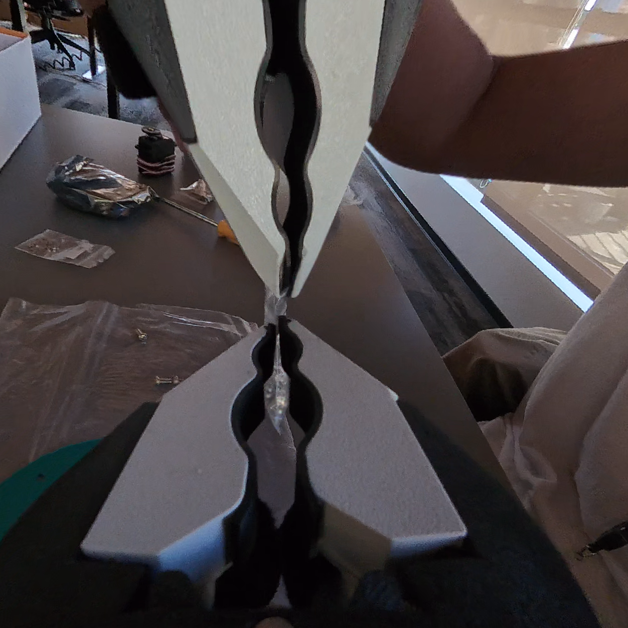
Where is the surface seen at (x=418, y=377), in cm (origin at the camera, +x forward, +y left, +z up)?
(32.3, -8.1, -5.4)

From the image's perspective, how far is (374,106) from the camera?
0.452 ft

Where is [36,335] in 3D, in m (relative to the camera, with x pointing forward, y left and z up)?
(0.244, 0.177, -0.015)

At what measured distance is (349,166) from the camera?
5.64 inches

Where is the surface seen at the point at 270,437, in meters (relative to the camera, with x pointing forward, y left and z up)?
(0.233, 0.027, -0.076)

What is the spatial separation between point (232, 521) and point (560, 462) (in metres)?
0.409

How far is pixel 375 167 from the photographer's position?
387.2 centimetres

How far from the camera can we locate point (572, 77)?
326 mm

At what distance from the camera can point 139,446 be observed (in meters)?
0.077

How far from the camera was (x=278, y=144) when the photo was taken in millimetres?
165

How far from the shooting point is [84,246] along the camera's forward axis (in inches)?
13.18

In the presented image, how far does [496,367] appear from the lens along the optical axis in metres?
0.542

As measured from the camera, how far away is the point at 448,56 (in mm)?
304
